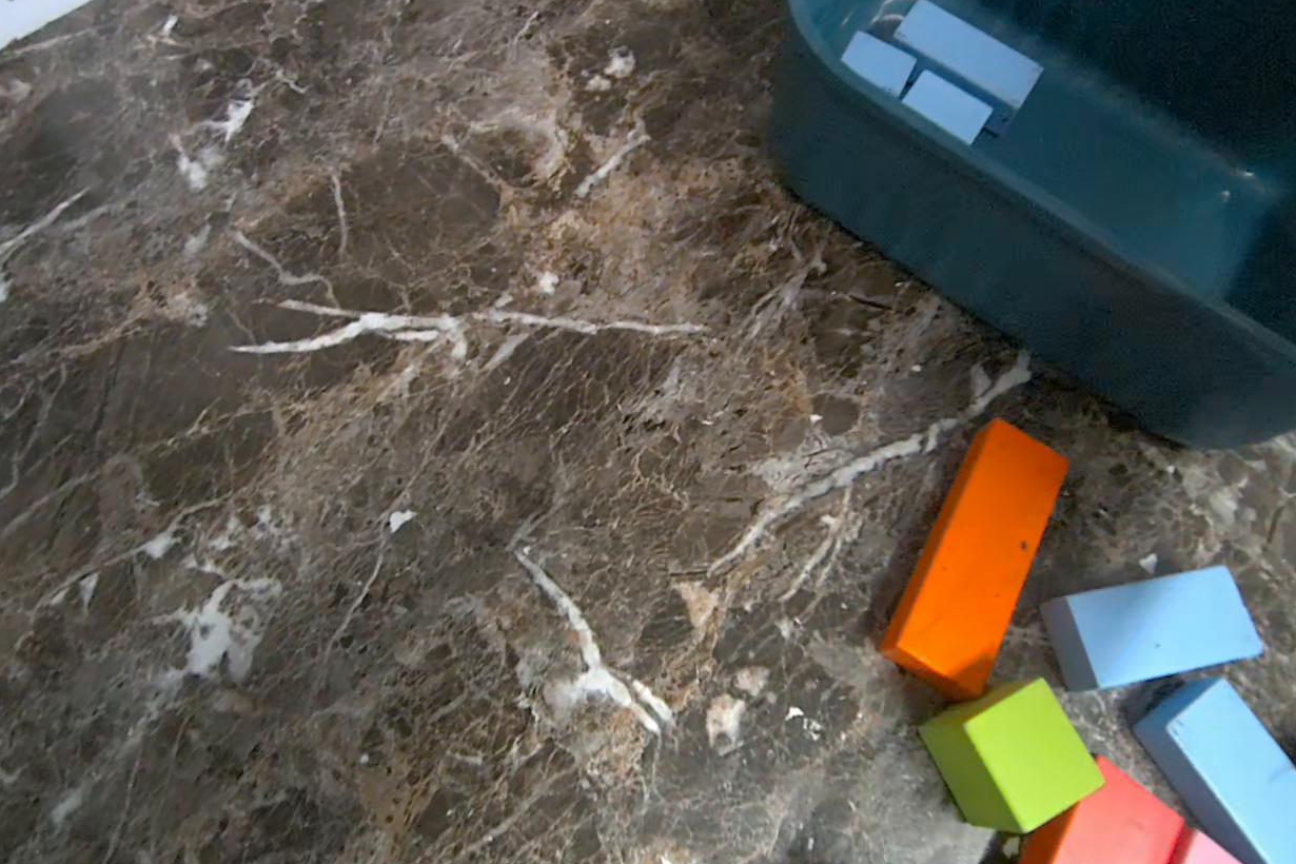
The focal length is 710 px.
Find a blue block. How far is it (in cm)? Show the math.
Pixel: (1254, 804)
Opposite edges: (1208, 836), (1294, 769)
Size in the image = √((1294 - 1208)² + (836 - 769)²) = 109 px
Actual size ≈ 3.2 cm
Distance = focal length · actual size / size in the image = 710 · 3.2 / 109 = 20.8 cm
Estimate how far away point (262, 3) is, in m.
0.302
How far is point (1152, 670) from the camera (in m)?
0.224
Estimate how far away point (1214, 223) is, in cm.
29.9
